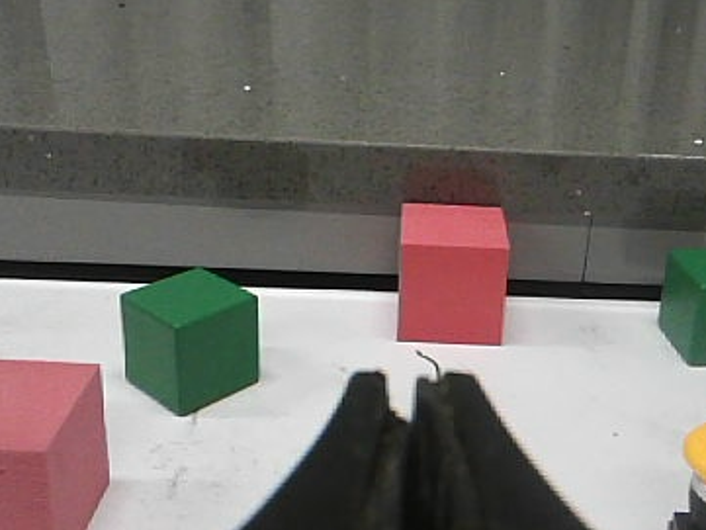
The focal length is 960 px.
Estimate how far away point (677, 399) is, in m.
0.496
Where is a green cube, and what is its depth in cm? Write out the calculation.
Position in the image: (190, 325)
Endpoints: (186, 273), (196, 408)
Span in pixels = sqrt((196 - 186)**2 + (408 - 273)**2) = 135 px
Actual span ~ 6.8 cm
Depth = focal length * actual span / span in pixels = 960 * 6.8 / 135 = 48.4 cm
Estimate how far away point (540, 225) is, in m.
0.585
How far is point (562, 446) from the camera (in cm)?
45.3
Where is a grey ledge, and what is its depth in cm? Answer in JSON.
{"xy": [208, 110], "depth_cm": 60.6}
